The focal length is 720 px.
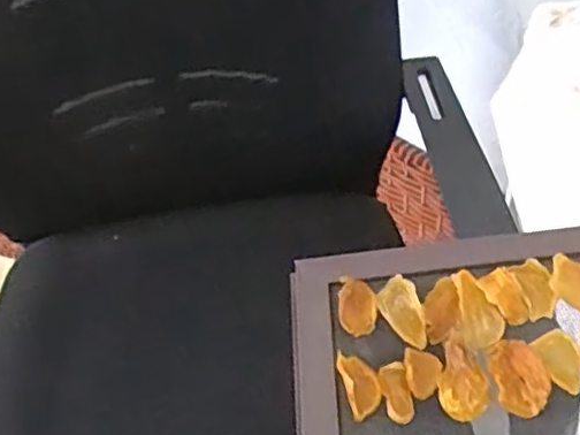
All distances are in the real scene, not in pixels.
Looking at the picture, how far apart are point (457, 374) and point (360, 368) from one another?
0.05 m

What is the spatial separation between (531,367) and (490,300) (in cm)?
3.8

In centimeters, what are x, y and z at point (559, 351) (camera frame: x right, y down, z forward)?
(13.0, 6.4, 33.4)

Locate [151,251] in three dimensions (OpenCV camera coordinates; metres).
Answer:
(-0.151, 0.040, 0.818)

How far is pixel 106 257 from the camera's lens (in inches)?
31.88

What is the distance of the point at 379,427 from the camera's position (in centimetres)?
32.9

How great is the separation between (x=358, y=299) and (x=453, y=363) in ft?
0.19

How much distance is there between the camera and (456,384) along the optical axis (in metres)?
0.33

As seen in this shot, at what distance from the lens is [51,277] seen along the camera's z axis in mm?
789

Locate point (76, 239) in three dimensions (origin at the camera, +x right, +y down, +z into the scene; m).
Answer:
(-0.234, 0.028, 0.830)

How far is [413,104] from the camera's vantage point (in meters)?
0.68

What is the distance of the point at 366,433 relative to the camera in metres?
0.33

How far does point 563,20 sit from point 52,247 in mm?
571

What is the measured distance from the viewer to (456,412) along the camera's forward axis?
0.32 metres

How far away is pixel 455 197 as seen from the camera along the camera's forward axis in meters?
0.66

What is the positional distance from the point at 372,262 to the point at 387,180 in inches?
29.12

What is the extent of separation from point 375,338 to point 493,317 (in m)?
0.06

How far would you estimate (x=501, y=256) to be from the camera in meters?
0.37
